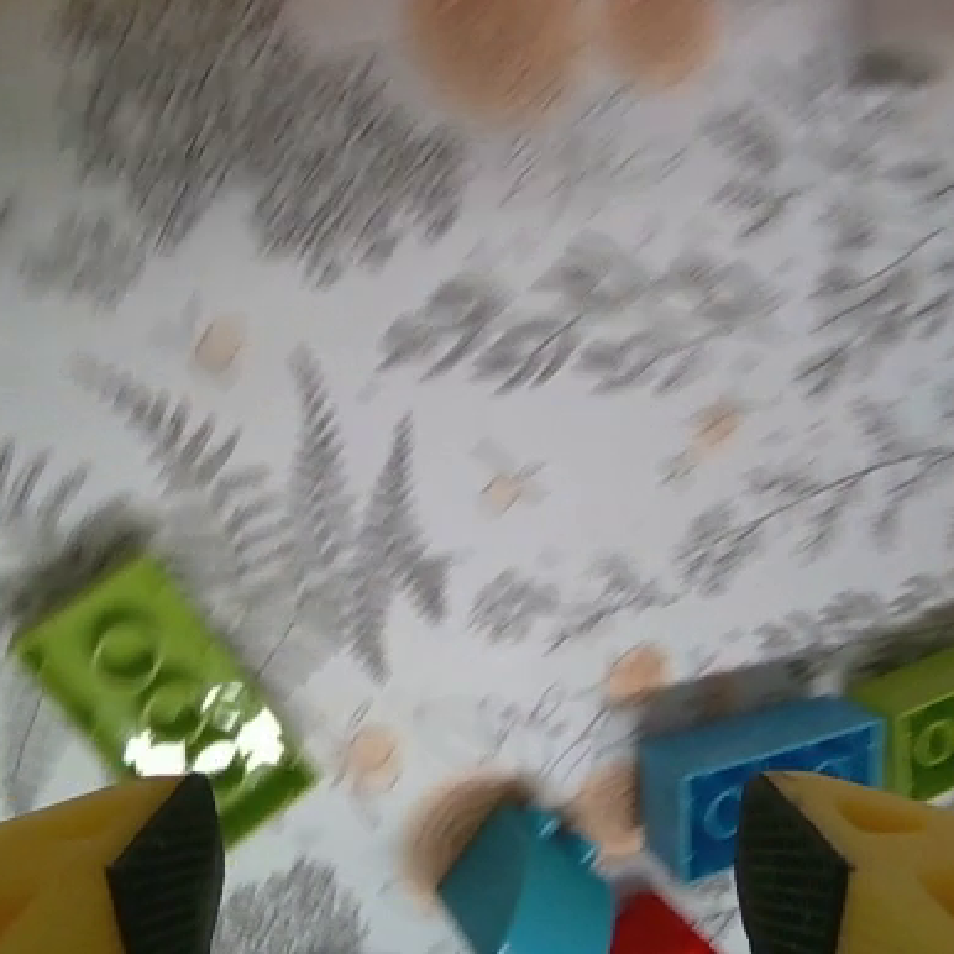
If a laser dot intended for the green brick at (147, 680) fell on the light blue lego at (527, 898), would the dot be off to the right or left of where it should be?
Right.
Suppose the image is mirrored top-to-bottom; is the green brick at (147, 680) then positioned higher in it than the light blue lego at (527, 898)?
No.
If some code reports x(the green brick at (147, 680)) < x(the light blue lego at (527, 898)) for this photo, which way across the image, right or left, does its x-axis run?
Right.
